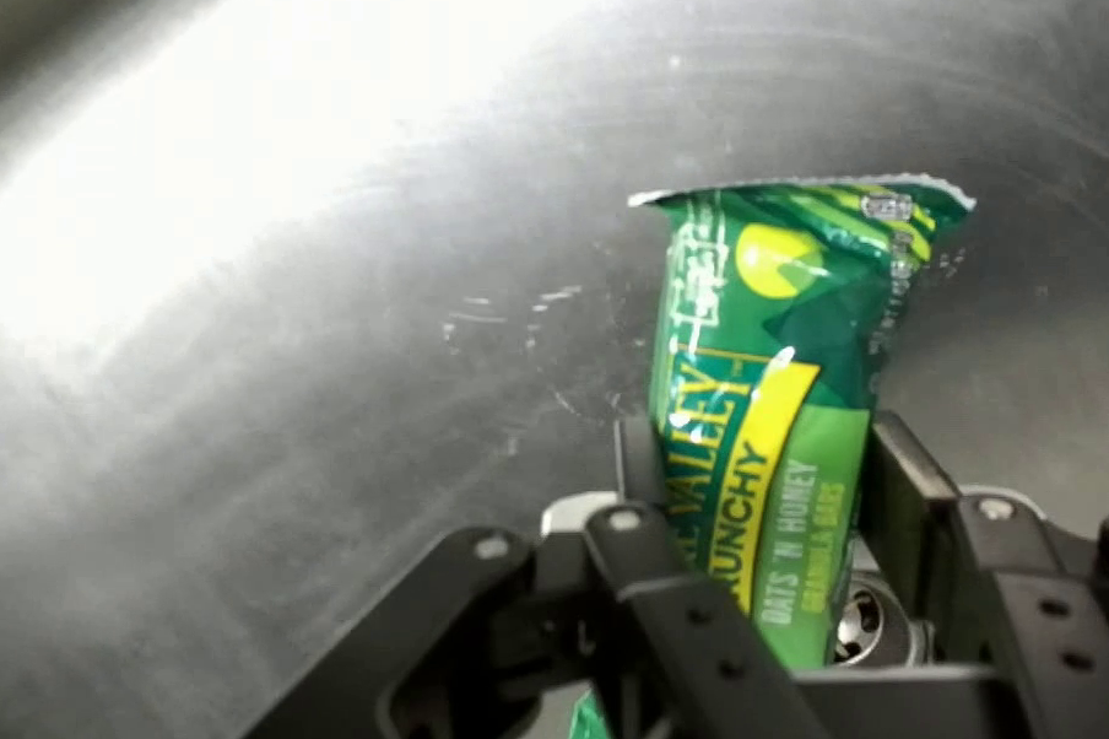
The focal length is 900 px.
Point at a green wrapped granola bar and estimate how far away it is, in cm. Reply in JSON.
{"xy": [769, 309], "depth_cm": 14.8}
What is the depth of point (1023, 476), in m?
0.226
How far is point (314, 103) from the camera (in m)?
0.205
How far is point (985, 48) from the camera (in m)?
0.196
